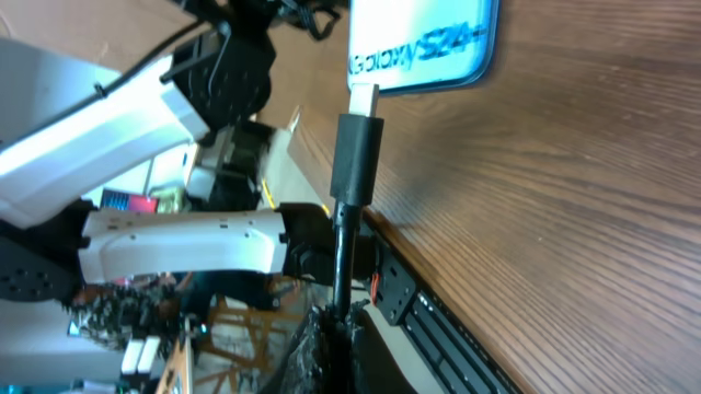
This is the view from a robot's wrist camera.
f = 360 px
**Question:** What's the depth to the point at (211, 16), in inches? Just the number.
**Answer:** 9.6

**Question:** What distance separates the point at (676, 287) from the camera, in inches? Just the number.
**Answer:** 9.6

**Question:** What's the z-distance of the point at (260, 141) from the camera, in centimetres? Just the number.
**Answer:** 500.7

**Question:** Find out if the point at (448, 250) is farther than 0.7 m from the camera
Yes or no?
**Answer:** no

